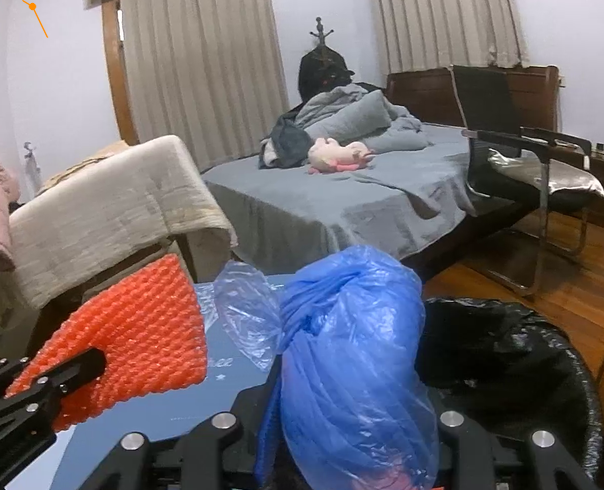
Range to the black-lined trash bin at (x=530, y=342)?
0.259 m
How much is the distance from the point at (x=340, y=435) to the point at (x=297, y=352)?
0.033 m
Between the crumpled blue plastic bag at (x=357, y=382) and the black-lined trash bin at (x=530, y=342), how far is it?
0.294 m
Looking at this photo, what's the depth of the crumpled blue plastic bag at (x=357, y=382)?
0.084 m
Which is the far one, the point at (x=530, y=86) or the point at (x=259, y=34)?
the point at (x=259, y=34)
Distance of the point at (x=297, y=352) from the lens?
0.101 m
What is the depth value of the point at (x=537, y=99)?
1.666 m
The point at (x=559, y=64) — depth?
1.427 m
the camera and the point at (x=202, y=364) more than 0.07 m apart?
yes
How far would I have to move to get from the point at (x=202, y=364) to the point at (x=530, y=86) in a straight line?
2.650 m
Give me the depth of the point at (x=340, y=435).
0.076 m
